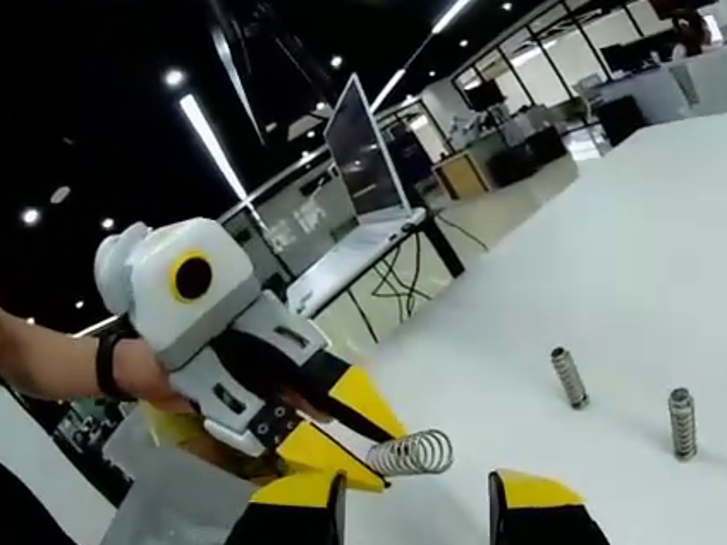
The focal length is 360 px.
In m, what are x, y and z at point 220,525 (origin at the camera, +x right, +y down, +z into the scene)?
(-0.151, 0.240, 0.276)

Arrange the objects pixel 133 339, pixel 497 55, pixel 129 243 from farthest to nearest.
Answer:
1. pixel 497 55
2. pixel 133 339
3. pixel 129 243

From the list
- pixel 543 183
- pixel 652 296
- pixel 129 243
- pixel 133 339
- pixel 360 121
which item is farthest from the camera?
pixel 543 183

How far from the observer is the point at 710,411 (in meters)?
0.144

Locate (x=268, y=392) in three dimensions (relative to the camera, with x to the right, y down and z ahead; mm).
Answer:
(-58, 70, 205)

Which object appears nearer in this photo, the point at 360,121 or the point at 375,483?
the point at 375,483

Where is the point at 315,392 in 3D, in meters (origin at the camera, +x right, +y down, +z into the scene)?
(-0.025, 0.059, 0.172)

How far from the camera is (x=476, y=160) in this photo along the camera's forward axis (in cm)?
466.4

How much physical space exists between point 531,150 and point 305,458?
5079 mm

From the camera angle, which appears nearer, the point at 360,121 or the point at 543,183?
the point at 360,121

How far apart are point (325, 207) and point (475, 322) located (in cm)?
526.8

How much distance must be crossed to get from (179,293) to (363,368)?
0.437m

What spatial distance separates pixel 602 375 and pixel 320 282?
1.541 ft

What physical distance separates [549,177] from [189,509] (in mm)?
4349

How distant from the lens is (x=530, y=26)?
4.397 m

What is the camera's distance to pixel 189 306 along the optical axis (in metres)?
0.178

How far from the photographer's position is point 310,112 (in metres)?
5.115

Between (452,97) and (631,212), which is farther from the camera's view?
(452,97)

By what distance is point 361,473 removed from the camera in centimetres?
13.5

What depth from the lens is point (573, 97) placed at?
436.6 cm

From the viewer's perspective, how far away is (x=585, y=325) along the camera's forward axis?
31.7 centimetres

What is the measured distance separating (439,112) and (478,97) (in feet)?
3.584

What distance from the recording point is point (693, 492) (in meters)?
0.112
